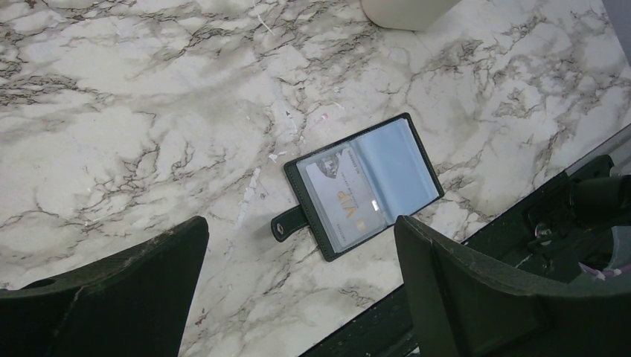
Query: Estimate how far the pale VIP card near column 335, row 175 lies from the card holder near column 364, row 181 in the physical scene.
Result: 3.2 cm
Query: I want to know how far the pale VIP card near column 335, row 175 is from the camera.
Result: 31.6 cm
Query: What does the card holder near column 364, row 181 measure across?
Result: 10.0 cm
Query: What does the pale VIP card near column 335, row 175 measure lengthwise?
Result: 8.7 cm
